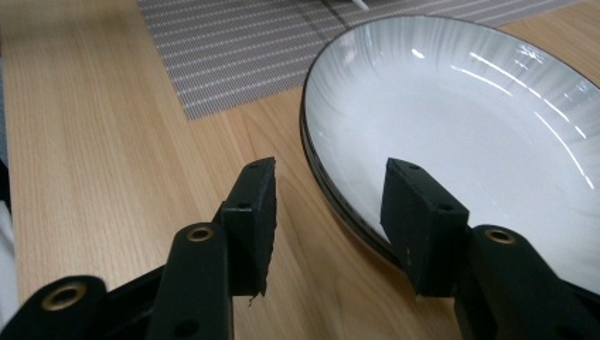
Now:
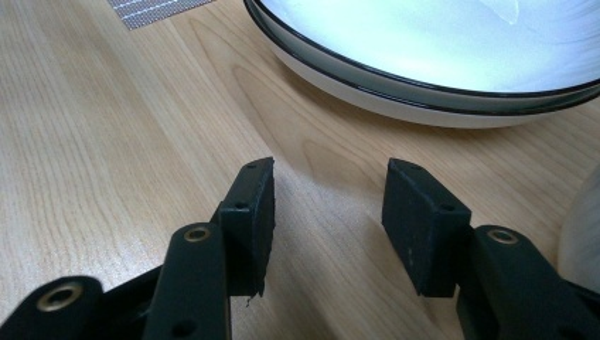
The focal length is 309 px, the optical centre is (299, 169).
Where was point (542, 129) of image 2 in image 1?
hidden
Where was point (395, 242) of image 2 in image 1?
on the gripper
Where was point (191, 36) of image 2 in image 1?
[244, 136]
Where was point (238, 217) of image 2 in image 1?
on the gripper
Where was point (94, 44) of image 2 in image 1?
[156, 134]
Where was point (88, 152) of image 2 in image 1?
[145, 257]
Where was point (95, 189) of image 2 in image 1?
hidden
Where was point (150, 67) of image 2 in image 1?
[205, 167]
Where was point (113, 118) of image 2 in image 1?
[169, 222]
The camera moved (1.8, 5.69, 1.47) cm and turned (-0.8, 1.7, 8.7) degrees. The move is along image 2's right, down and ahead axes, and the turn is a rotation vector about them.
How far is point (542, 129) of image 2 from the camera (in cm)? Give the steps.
Match in image 1: hidden, so can't triangulate
Estimated depth ≈ 14.1 cm
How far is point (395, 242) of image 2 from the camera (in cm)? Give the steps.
Match in image 1: it moves with the camera, so can't triangulate
Estimated depth ≈ 9.7 cm
